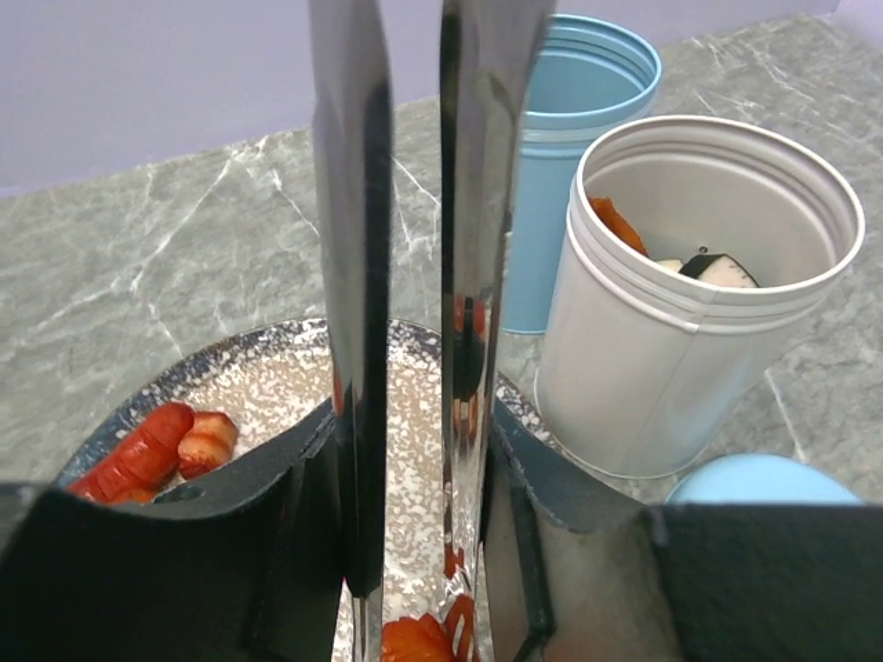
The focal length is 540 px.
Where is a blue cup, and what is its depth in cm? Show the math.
Position in the image: (596, 76)
Edges: (505, 328), (615, 25)
Apparent span = √((615 − 505)² + (328 − 25)²) = 322 px
Physical span ≈ 18.3 cm
Depth = focal length × physical span ÷ apparent span = 540 × 18.3 ÷ 322 = 30.7 cm
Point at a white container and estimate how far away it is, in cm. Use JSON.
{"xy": [654, 352], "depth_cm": 20.7}
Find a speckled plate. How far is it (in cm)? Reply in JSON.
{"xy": [265, 375], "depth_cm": 32.9}
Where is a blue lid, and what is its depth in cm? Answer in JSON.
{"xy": [752, 476], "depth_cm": 26.5}
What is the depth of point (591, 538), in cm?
4.4
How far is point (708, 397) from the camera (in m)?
0.228
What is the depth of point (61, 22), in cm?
40.0
